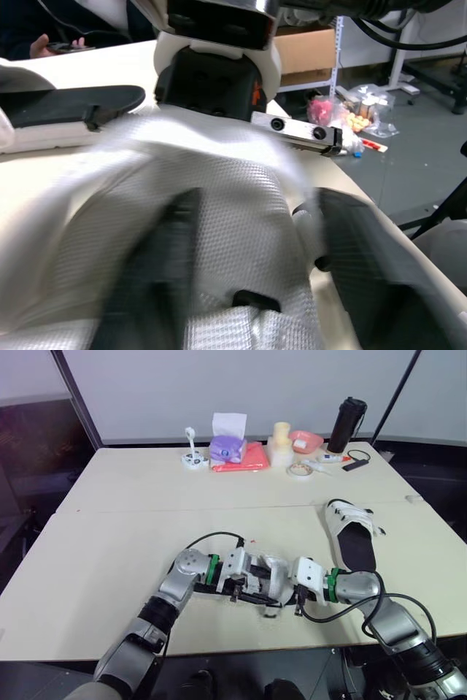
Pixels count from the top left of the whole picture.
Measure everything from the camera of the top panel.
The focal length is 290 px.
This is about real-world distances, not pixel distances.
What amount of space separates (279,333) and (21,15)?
1.094m

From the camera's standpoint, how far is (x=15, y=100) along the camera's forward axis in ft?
0.937

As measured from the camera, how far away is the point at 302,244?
0.099 meters

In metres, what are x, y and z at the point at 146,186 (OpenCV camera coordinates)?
(-0.030, 0.004, 0.097)

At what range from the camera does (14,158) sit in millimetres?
250

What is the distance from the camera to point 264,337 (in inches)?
3.03

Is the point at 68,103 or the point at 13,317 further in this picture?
the point at 68,103

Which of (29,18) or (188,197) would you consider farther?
(29,18)

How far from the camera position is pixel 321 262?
3.60 inches

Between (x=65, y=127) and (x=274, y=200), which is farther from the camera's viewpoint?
(x=65, y=127)

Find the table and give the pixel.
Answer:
(36,164)

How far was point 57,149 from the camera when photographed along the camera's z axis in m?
0.255

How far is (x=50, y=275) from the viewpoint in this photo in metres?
0.087

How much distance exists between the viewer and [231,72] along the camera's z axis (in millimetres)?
128

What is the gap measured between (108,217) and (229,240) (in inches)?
1.61

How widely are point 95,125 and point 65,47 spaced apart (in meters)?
0.880

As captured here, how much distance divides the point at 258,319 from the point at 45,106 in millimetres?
283

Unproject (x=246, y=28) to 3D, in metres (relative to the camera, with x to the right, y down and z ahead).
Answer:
(0.004, -0.048, 0.094)

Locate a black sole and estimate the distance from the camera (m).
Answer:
[73,106], 0.262 m
